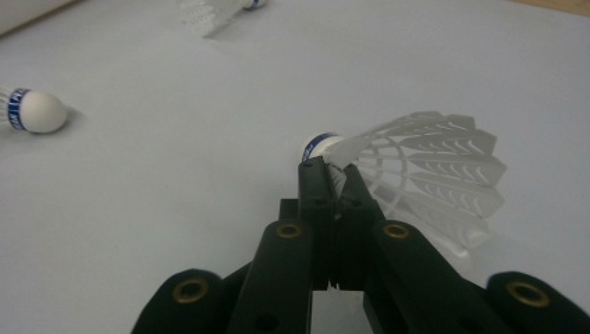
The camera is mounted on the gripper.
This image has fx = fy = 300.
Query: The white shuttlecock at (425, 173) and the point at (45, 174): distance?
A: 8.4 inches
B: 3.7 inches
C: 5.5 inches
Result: A
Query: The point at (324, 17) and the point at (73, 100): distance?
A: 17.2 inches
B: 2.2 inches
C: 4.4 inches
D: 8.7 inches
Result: D
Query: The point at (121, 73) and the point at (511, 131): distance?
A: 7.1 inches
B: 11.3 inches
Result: B
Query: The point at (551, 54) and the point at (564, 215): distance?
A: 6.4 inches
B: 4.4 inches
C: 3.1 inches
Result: A
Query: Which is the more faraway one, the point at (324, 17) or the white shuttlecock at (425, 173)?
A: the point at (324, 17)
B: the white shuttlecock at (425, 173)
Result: A
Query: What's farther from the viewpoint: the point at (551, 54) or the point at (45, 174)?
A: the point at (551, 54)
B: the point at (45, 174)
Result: A
